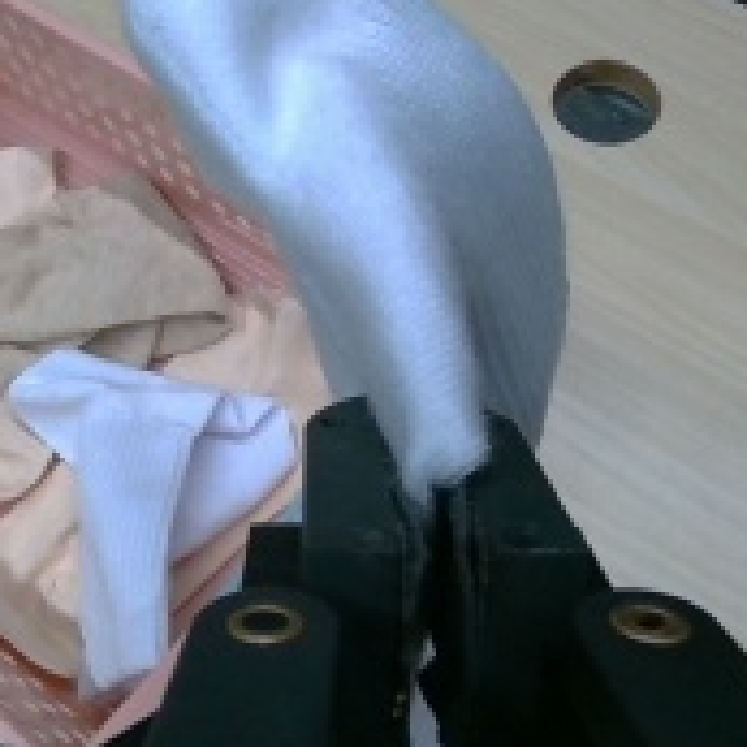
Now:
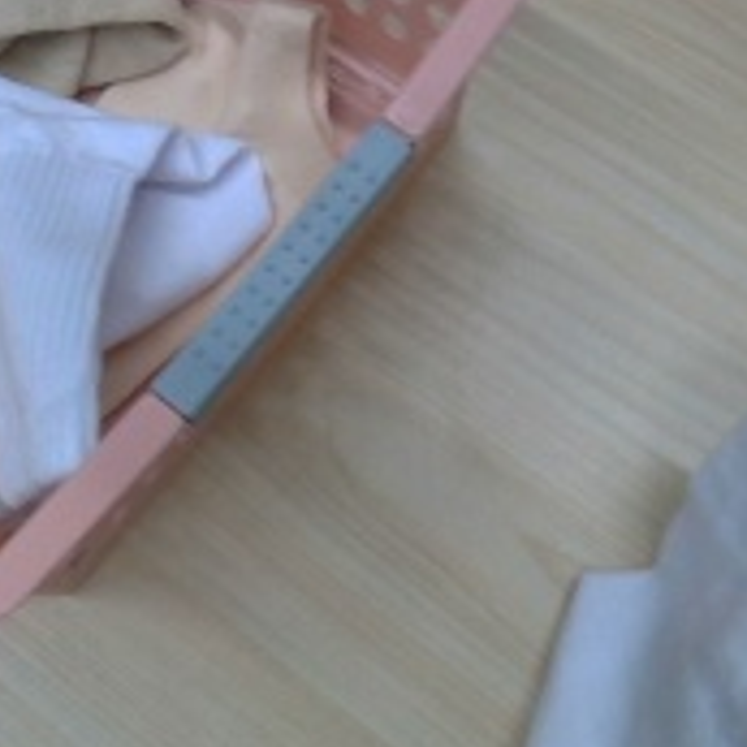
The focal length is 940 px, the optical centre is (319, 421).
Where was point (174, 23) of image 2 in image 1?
[222, 311]
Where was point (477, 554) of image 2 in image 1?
hidden
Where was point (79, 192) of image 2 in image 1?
[153, 448]
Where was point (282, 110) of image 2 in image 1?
[303, 374]
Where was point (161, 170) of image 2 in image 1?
[213, 424]
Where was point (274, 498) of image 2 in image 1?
hidden
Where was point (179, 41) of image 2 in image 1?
[226, 323]
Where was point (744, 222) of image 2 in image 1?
[664, 449]
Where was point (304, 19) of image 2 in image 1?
[303, 312]
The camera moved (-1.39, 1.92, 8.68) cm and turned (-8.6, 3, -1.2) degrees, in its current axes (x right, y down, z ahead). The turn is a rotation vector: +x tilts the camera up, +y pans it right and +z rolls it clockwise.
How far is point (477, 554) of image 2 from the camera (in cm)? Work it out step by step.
Same point in image 1: hidden, so can't triangulate
Depth ≈ 26.7 cm
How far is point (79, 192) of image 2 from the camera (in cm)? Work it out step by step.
Same point in image 1: (153, 448)
Lens distortion: small
Corrected for the turn = (153, 448) rotated by (8.6, -3, 1.2) degrees = (101, 302)
Disparity in y = 302 - 192 = 110 px
Pixels from centre = 302 - 421 = -119 px
Depth = (focal length × move down - pixels from centre × move ahead) / disparity = (940 × 1.92 - (-119) × 8.68) / 110 = (1804.8 - (-1032.92)) / 110 = 2837.72 / 110 = 25.8 cm
